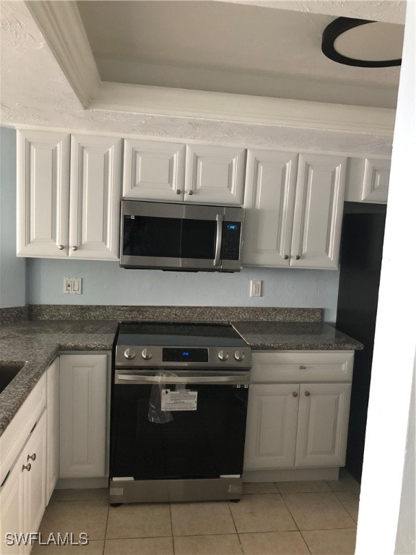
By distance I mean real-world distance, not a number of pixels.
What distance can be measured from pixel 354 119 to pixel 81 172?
1542 millimetres

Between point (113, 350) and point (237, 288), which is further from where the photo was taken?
point (237, 288)

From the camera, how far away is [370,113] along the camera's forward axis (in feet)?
7.74

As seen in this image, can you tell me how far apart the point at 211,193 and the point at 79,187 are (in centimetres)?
78

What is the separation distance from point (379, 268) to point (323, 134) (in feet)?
2.80

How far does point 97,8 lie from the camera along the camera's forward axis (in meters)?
1.76

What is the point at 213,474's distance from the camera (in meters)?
2.56

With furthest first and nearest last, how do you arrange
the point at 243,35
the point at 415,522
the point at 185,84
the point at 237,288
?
the point at 237,288
the point at 185,84
the point at 243,35
the point at 415,522

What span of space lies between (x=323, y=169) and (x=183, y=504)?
7.08 ft

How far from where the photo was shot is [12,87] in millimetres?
1865

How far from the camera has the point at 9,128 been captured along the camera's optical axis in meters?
2.67

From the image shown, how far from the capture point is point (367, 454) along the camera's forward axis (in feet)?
2.36

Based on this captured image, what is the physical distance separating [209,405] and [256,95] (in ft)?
5.62

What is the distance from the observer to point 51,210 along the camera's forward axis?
2.60m

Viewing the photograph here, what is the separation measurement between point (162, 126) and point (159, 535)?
2115mm

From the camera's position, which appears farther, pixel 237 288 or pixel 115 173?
pixel 237 288

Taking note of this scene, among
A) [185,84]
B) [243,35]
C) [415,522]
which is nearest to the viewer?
[415,522]

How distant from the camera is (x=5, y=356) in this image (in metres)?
2.11

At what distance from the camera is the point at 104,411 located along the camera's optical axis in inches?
98.6

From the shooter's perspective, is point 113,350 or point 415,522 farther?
point 113,350

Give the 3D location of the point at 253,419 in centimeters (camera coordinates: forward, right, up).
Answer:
(266, 27, -85)

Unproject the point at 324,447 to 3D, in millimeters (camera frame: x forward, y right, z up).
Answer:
(2758, 721, -1051)

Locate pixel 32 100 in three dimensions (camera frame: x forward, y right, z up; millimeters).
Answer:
(2041, -804, 807)
